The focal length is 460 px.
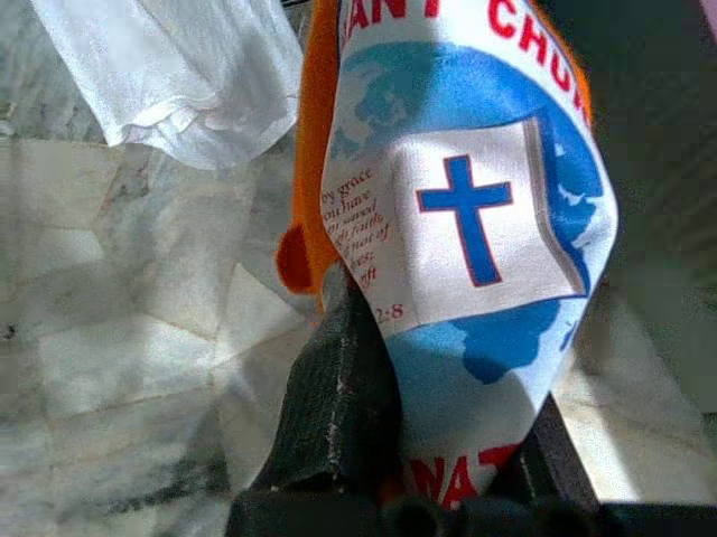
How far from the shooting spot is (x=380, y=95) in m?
0.071

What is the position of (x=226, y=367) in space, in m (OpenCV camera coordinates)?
(-0.216, 0.165, 0.725)

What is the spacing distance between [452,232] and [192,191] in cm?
88.0

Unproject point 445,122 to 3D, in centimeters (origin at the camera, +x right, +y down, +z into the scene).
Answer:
(1.2, -2.1, 6.6)

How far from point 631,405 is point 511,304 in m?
0.748

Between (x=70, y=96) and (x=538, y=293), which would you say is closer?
(x=538, y=293)

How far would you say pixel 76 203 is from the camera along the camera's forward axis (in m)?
0.872

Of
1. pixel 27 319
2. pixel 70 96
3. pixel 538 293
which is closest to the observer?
pixel 538 293

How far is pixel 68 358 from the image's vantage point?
2.468 ft

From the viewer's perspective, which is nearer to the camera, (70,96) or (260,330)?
(260,330)

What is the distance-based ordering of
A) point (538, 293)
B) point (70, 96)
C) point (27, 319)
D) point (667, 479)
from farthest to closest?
point (70, 96), point (27, 319), point (667, 479), point (538, 293)

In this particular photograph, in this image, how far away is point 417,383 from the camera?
60mm

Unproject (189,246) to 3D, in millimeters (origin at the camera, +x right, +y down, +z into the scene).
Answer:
(-311, -33, 818)

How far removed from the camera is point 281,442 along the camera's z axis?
0.201 ft

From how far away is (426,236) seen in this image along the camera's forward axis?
62 millimetres

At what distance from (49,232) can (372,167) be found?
38.78 inches

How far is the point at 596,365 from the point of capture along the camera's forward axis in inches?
27.36

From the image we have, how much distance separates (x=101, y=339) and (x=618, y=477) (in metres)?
0.832

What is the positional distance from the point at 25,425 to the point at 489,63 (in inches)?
35.20

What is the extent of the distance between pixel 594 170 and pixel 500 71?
0.020m

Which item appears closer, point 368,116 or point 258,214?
point 368,116

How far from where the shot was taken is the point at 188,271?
0.798m

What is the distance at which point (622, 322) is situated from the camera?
2.361ft
